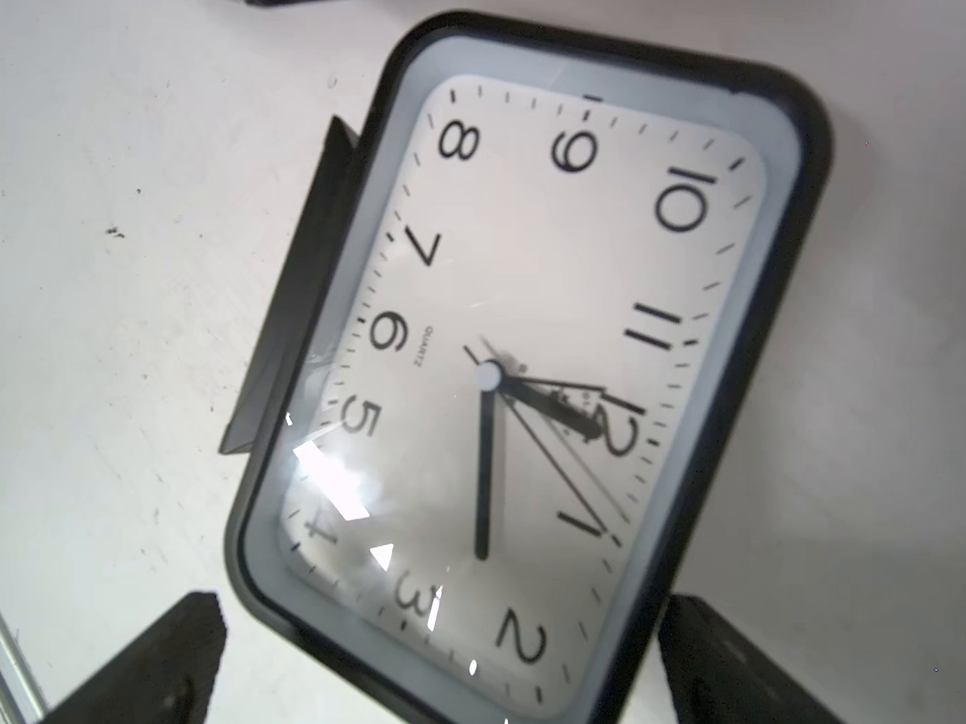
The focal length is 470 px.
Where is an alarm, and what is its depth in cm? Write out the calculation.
Pixel: (564, 207)
Endpoints: (375, 697), (623, 40)
Span in the image = √((623 - 375)² + (697 - 40)²) = 702 px
Actual span ≈ 14.9 cm
Depth = focal length · actual span / span in the image = 470 · 14.9 / 702 = 10.0 cm
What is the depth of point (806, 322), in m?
0.119
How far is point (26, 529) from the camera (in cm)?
19.6
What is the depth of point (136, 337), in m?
0.182
